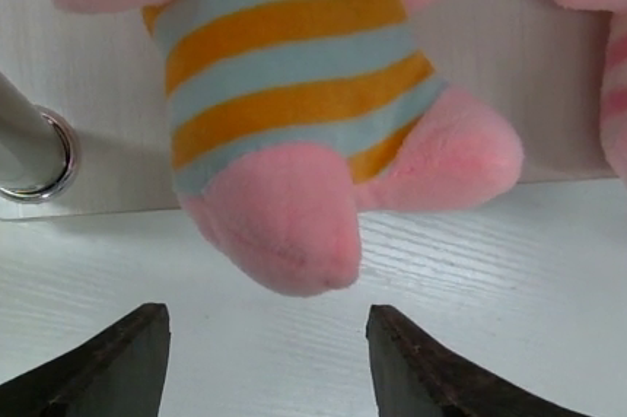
Is the toy near (312,117) less than 100 mm from where the fingers end? True or false? -> True.
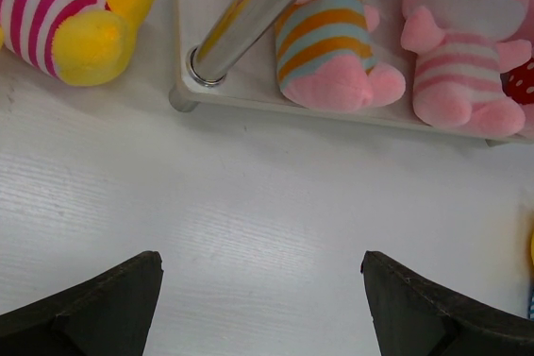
Is the pink-striped shirt near (29,13) less than 400 mm from where the fingers end? True or false? -> True.
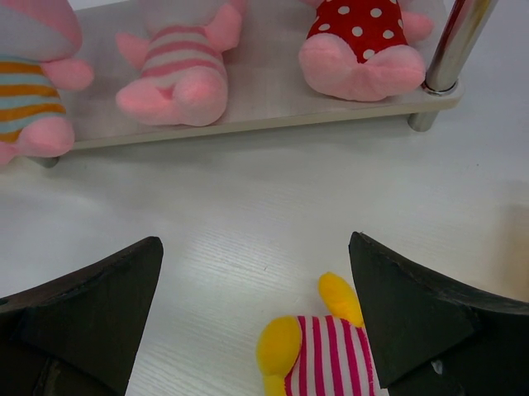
Is the shiny shelf leg near (469,16) less than 500 mm from where the fingers end? True or false? -> True.
